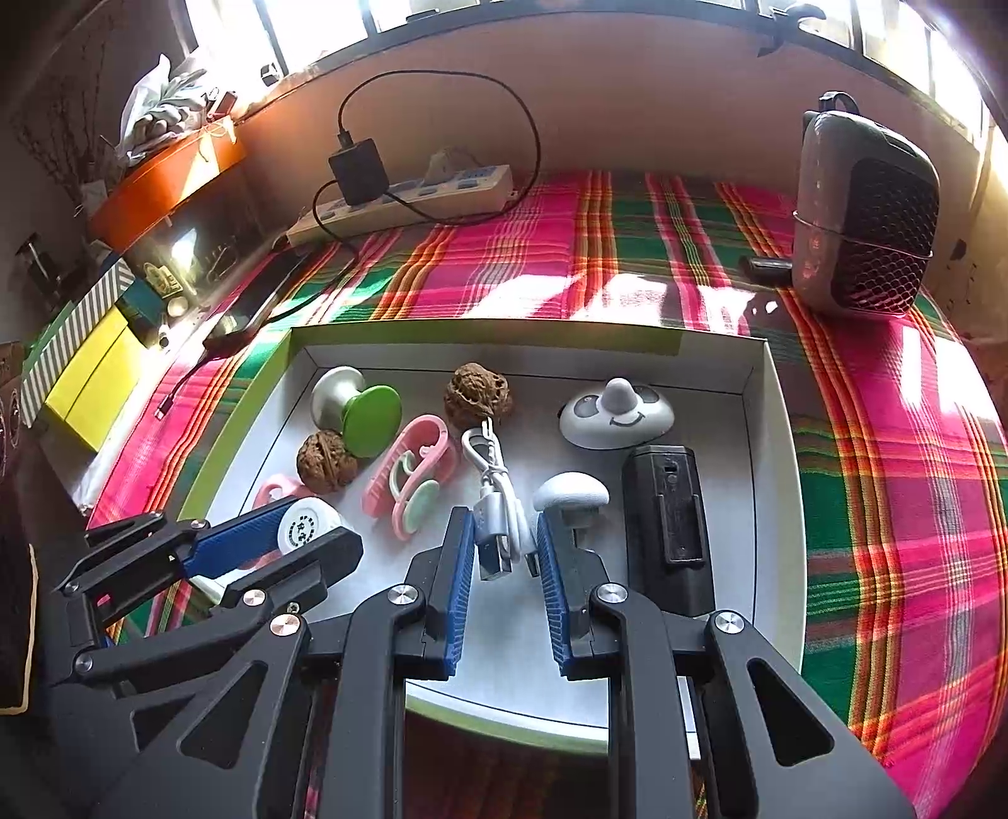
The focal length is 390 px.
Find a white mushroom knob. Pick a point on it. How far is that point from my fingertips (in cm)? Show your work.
Where the fingertips would meet: pixel (504, 529), depth ≈ 12.9 cm
White mushroom knob: pixel (571, 495), depth ≈ 12.2 cm
Ahead = object depth − fingertip depth = 12.2 − 12.9 = -0.7 cm
Right of the fingertips ≈ 2.1 cm
Down from the fingertips ≈ -1.3 cm
Total distance = √(ahead² + right² + down²) = √((-0.7)² + 2.1² + (-1.3)²) = 2.6 cm
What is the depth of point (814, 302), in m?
0.170
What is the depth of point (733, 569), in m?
0.114
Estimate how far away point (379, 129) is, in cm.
35.3
